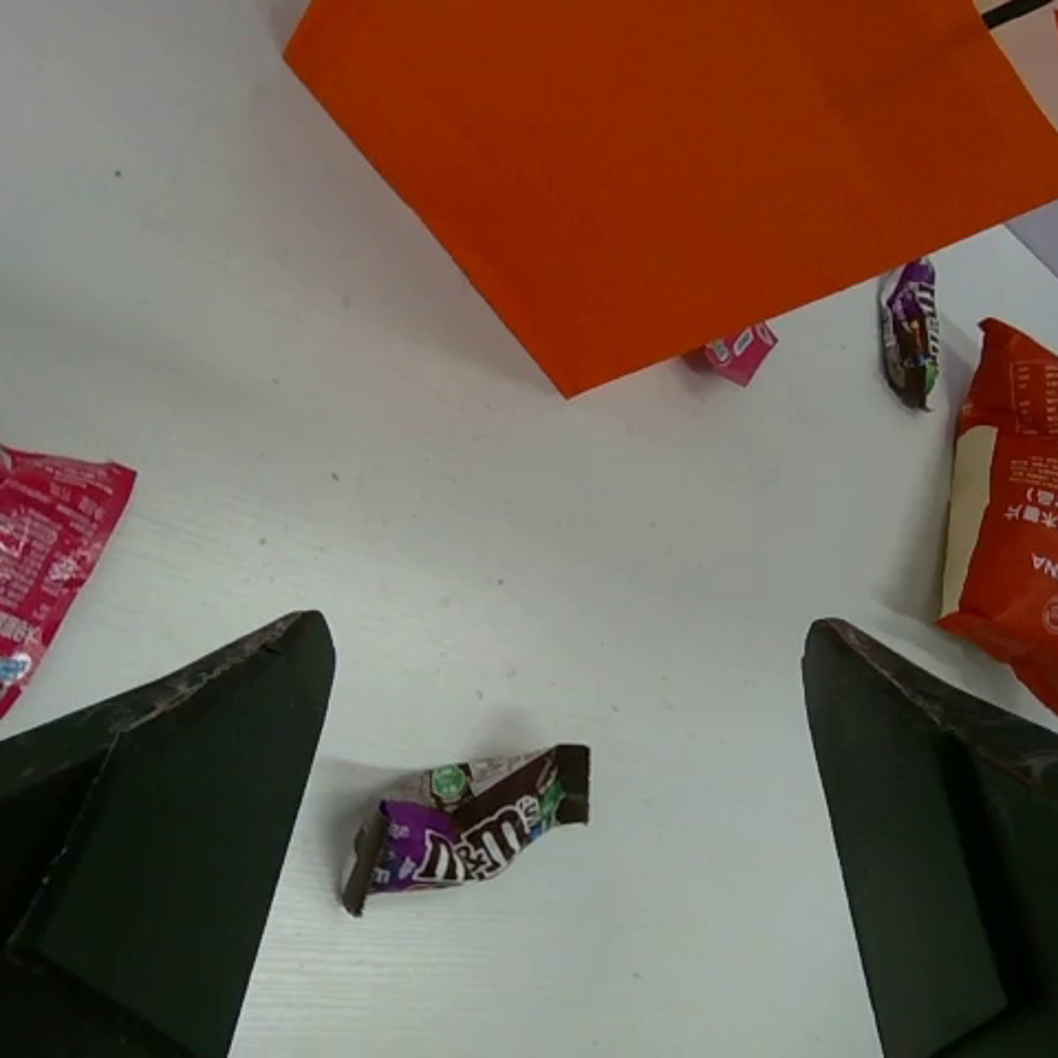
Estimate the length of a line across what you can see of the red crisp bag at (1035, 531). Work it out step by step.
Real size ~ 24.0 cm
Endpoints: (1022, 680), (1051, 352)
Size in pixels = sqrt((1051 - 1022)**2 + (680 - 352)**2) = 329 px
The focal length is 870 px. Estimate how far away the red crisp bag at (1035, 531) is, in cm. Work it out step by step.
Distance from the camera = focal length * real size / size in pixels = 870 * 24.0 / 329 = 63.5 cm
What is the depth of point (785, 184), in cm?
28.7
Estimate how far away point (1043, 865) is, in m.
0.069
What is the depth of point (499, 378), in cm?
43.9
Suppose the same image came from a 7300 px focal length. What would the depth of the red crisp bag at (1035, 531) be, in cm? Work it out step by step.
Distance from the camera = focal length * real size / size in pixels = 7300 * 24.0 / 329 = 532.5 cm
